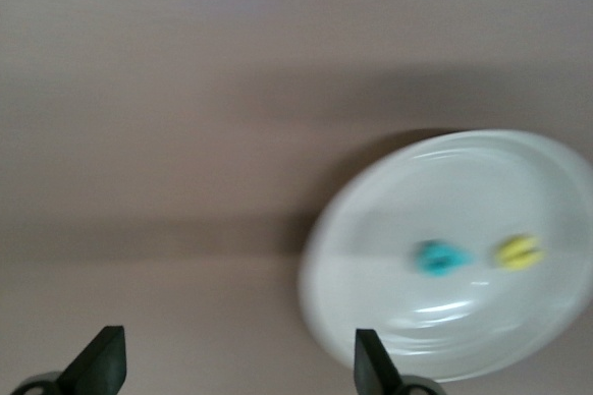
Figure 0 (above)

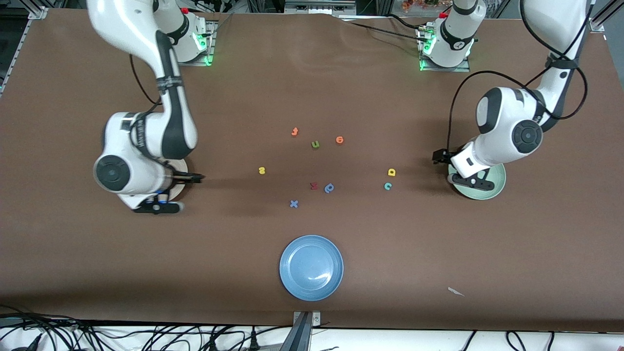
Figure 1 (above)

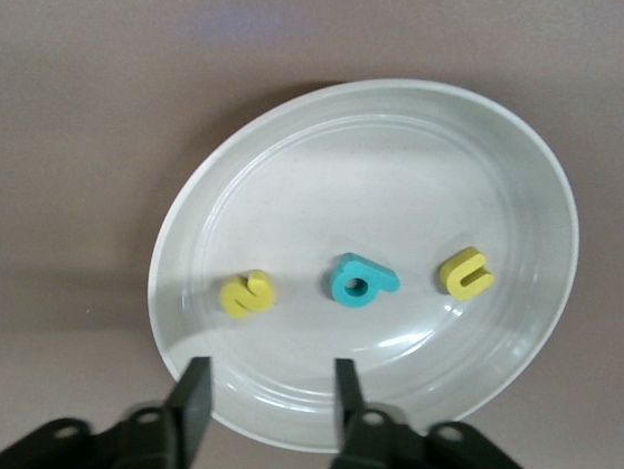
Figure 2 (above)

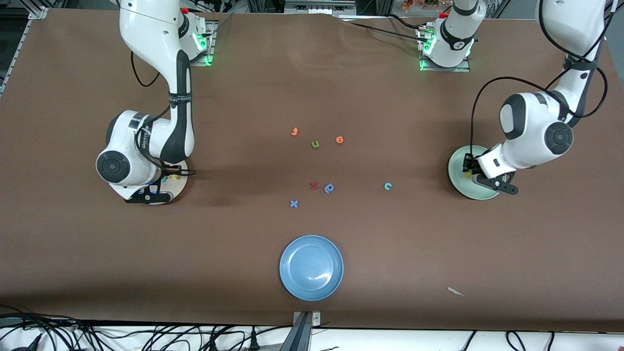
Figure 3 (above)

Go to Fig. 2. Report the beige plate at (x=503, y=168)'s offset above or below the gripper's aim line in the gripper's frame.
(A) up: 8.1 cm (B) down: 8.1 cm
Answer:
A
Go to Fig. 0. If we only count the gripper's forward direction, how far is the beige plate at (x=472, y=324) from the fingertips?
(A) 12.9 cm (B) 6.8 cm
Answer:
A
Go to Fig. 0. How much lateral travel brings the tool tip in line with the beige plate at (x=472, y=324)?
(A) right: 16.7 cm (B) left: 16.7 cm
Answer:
A
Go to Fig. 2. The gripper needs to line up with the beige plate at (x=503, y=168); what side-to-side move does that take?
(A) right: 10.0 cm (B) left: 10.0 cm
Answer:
A
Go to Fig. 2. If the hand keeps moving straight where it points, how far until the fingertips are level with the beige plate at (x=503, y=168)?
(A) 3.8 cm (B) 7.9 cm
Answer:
A
